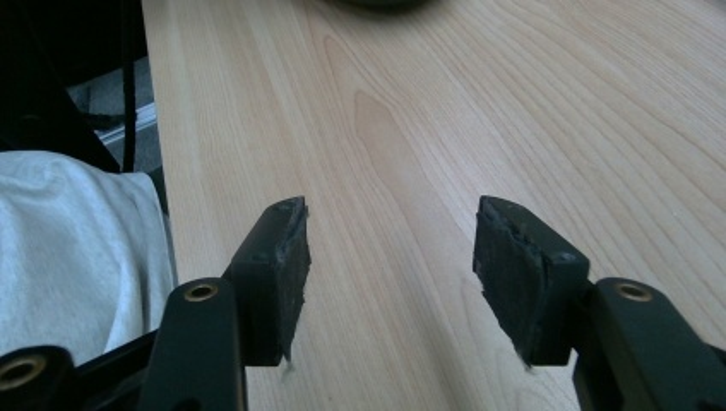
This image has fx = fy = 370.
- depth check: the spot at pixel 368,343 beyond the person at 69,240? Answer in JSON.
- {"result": false}
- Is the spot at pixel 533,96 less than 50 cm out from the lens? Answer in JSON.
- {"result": true}
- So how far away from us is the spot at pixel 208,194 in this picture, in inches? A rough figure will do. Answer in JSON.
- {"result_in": 8}
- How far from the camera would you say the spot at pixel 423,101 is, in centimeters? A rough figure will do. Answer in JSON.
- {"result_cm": 21}
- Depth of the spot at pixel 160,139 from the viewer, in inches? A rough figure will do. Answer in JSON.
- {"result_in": 9}
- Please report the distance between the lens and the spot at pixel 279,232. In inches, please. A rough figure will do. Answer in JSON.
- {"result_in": 3}
